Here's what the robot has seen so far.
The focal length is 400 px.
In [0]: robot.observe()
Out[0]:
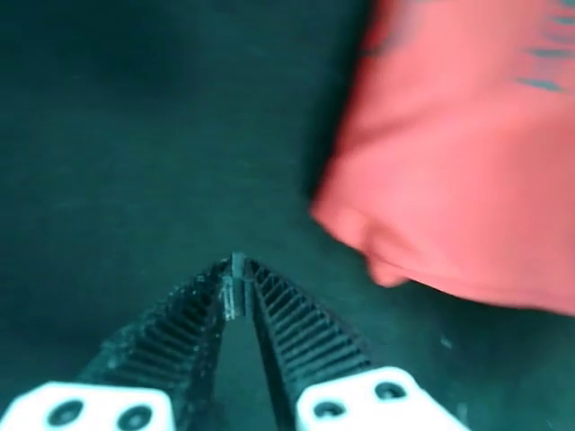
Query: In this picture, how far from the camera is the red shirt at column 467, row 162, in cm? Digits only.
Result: 19.7
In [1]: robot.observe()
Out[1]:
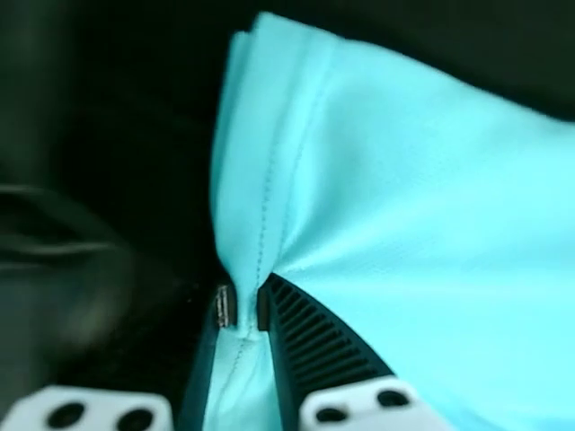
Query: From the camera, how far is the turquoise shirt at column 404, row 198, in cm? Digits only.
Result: 13.3
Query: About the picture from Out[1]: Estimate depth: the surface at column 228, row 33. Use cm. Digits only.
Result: 12.2
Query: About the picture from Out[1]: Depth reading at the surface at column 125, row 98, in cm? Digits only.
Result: 12.9
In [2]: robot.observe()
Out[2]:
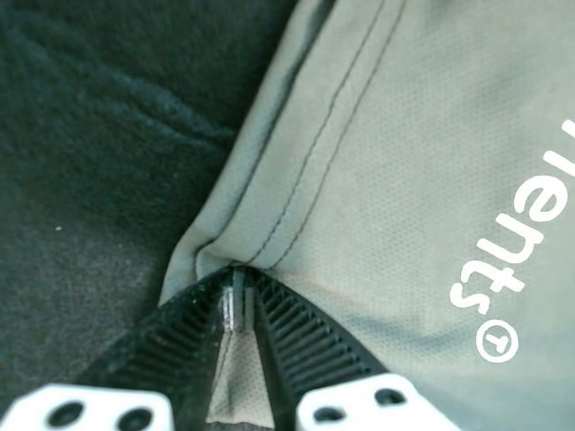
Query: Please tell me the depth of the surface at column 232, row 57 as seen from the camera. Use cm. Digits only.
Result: 12.2
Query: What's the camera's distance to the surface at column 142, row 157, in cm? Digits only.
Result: 13.0
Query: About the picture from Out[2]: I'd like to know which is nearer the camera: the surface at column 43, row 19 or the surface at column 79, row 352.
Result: surface at column 43, row 19
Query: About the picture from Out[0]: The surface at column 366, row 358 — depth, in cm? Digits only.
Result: 8.5
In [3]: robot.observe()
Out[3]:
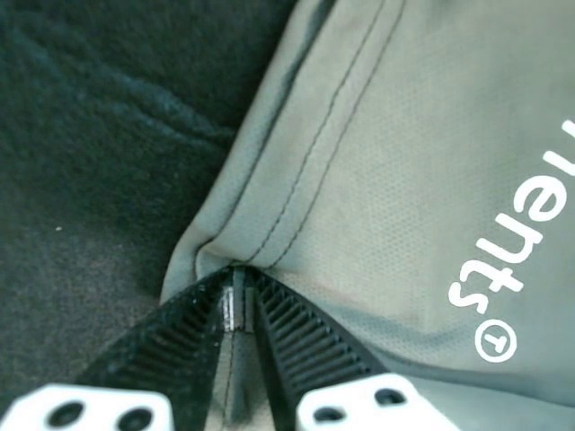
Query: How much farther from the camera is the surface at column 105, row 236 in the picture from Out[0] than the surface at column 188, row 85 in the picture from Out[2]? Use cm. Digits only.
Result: 10.5
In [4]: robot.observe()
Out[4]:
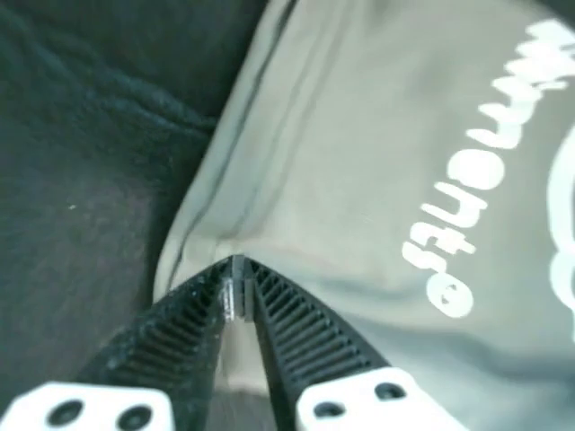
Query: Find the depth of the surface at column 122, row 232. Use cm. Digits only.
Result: 18.1
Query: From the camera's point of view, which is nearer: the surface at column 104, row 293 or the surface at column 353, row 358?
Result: surface at column 353, row 358
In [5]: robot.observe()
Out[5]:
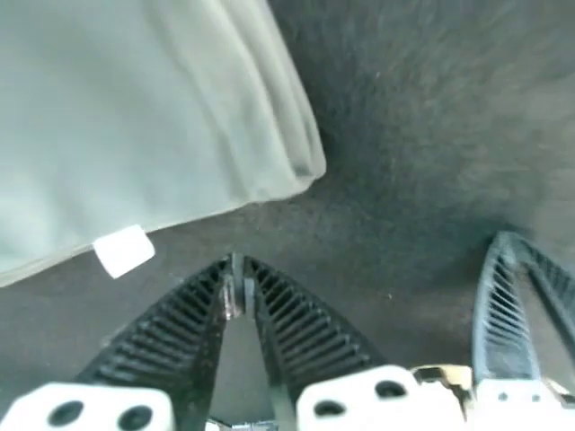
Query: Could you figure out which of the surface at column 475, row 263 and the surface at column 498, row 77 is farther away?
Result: surface at column 475, row 263
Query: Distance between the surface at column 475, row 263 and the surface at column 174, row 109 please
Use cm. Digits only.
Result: 15.1
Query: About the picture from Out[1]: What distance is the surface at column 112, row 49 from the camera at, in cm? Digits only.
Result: 12.5
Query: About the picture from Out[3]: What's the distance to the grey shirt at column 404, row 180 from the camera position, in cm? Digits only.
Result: 13.1
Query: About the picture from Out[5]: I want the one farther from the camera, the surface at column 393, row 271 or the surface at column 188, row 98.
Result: surface at column 393, row 271
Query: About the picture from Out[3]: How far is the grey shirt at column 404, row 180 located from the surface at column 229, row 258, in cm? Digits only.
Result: 6.1
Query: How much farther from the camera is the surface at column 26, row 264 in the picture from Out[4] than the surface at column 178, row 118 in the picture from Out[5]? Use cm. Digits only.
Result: 3.8
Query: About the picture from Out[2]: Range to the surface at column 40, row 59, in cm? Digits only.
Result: 12.5
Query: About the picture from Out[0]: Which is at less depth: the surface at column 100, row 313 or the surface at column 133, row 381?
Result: surface at column 133, row 381
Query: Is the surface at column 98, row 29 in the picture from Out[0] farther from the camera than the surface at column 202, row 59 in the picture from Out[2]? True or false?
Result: True
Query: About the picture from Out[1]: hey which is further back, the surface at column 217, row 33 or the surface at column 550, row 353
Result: surface at column 550, row 353
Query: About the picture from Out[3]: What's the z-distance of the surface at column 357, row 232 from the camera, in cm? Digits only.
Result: 13.2
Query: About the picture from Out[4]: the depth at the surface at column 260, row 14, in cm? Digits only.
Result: 16.3
